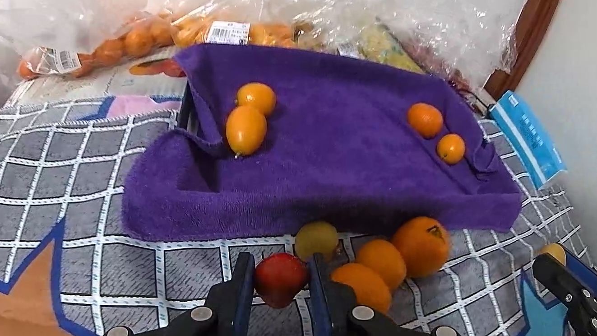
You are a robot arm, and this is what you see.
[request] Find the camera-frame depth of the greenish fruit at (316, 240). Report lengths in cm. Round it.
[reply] Approx. 16 cm.
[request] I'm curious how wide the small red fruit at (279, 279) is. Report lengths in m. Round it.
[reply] Approx. 0.02 m.
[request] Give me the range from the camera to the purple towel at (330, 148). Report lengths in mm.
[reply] Approx. 240 mm.
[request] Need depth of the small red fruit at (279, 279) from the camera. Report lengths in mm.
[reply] Approx. 109 mm.
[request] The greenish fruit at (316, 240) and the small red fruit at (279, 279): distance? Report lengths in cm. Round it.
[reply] Approx. 6 cm.
